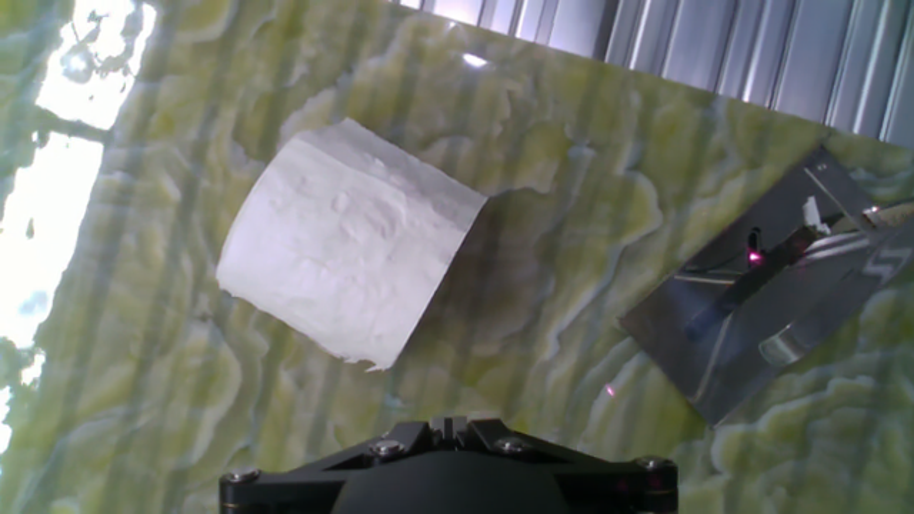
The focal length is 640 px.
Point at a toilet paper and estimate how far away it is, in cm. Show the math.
Pixel: (353, 222)
Opposite edges: (254, 187), (434, 290)
Apparent span = sqrt((434 - 254)^2 + (290 - 187)^2) = 207 px
Physical span ≈ 10.6 cm
Distance from the camera = focal length * physical span / apparent span = 640 * 10.6 / 207 = 32.8 cm
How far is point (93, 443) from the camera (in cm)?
42.3
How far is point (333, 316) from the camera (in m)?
0.338
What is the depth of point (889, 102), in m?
0.443
